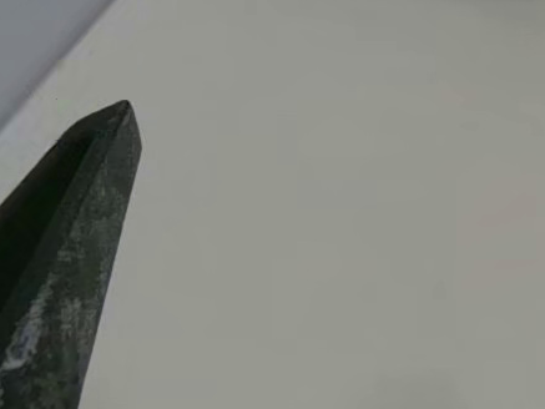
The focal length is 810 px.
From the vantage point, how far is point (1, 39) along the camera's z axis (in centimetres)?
40.3

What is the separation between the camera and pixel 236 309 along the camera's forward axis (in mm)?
279

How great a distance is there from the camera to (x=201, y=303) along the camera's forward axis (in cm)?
28.5

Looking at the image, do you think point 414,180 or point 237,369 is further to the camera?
point 414,180

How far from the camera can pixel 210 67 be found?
41.7 cm

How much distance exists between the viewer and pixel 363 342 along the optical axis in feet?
0.85

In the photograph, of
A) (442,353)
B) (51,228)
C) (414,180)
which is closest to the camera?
(51,228)

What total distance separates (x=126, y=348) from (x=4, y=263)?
0.19m

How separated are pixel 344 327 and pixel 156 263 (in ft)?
0.26

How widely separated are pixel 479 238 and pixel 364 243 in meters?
0.04

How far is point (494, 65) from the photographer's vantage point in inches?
14.67

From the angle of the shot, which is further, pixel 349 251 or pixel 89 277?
pixel 349 251

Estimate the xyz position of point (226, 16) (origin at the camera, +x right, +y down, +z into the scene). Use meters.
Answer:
(-0.025, -0.107, 0.460)

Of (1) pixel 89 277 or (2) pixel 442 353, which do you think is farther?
(2) pixel 442 353

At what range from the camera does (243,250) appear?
0.30 metres

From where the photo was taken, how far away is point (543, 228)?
0.924 ft

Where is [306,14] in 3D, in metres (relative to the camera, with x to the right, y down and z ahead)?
(0.020, -0.107, 0.447)

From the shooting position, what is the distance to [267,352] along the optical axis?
26.2 cm

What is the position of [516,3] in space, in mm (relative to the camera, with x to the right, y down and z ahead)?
(133, -109, 419)

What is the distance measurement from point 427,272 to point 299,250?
0.159 ft

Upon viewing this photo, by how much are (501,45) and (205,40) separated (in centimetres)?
16.0

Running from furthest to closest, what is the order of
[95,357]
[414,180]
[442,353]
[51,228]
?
1. [414,180]
2. [95,357]
3. [442,353]
4. [51,228]

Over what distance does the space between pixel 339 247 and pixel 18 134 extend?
183mm
